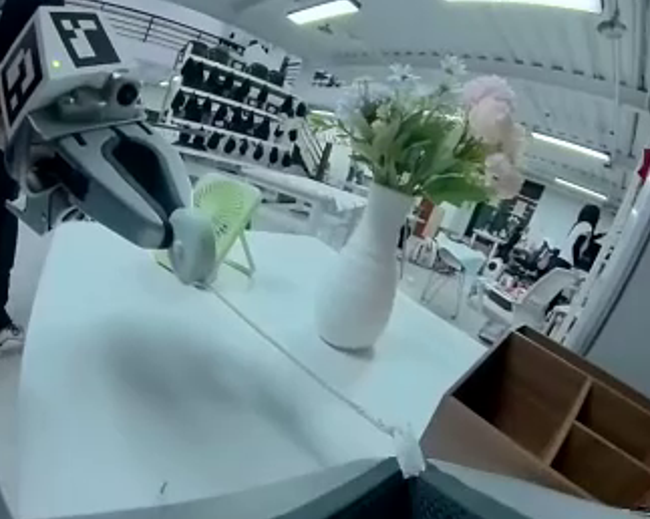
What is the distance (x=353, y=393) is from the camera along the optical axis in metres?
0.30

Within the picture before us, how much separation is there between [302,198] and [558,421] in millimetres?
1747

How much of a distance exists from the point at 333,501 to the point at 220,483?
166 mm

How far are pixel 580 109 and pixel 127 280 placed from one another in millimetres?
4493

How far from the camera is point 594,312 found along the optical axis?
0.62 m

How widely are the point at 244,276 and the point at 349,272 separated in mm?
233

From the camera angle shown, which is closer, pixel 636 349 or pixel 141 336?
pixel 141 336

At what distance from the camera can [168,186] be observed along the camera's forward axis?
0.777 ft

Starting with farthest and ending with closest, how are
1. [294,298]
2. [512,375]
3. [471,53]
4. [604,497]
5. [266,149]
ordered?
1. [266,149]
2. [471,53]
3. [294,298]
4. [512,375]
5. [604,497]

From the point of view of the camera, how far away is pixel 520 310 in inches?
64.49

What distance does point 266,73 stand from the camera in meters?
4.65

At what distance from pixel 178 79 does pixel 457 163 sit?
16.094ft

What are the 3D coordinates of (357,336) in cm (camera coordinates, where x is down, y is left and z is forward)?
(9.3, -3.7, 35.9)

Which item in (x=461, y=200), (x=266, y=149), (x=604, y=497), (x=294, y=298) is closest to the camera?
(x=604, y=497)

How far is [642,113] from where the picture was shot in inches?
75.83

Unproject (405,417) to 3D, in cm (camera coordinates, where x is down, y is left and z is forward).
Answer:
(15.9, -7.6, 27.3)

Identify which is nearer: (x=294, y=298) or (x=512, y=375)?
(x=512, y=375)

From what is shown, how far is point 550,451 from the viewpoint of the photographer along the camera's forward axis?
0.496 ft

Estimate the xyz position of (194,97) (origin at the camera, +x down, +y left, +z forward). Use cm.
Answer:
(-226.4, 189.0, 420.5)

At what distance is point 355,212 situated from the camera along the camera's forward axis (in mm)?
2086

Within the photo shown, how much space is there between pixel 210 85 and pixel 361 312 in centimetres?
497.5

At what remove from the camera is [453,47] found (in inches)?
128.33

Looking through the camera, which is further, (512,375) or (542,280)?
(542,280)
